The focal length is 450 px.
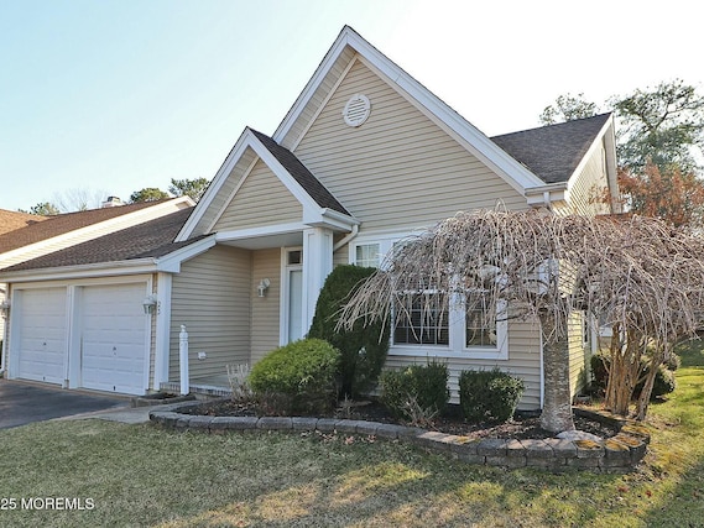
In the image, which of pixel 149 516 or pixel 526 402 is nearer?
pixel 149 516

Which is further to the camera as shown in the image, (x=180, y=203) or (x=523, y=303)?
(x=180, y=203)

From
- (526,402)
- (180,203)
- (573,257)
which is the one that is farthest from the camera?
(180,203)

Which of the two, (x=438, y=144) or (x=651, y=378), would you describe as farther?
(x=438, y=144)

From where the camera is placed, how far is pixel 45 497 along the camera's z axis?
4436mm

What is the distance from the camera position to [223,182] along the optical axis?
10.1 meters

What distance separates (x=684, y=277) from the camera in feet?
15.8

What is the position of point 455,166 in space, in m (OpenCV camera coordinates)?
(1.96, -1.84, 8.46)

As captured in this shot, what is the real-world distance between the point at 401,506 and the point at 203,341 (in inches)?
288

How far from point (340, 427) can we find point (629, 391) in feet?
15.7

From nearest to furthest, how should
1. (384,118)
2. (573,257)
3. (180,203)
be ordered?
1. (573,257)
2. (384,118)
3. (180,203)

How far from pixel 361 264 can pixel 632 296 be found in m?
5.58

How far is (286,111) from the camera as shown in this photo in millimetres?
10317

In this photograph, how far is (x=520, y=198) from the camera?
7735mm

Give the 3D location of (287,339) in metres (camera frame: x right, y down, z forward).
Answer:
(-1.48, 1.74, 10.54)

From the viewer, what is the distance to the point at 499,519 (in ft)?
12.6

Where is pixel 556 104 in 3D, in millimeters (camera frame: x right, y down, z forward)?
(13143, -10276, 28780)

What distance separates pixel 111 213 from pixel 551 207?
19547 mm

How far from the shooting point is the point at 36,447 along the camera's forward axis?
599 cm

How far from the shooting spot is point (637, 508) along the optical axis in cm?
408

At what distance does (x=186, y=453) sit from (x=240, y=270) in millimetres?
6186

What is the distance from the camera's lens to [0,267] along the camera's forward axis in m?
16.4

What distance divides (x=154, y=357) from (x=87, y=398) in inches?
69.4
